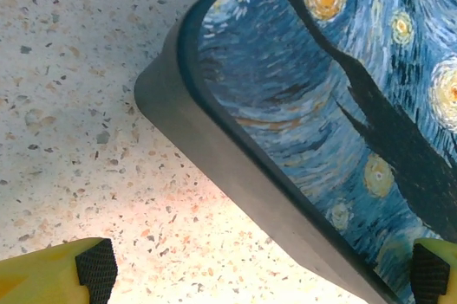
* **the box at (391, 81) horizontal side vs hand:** Right.
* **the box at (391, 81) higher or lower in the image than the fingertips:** Higher.
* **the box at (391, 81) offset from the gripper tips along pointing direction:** 2.0 cm.
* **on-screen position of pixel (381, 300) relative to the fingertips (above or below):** Below.
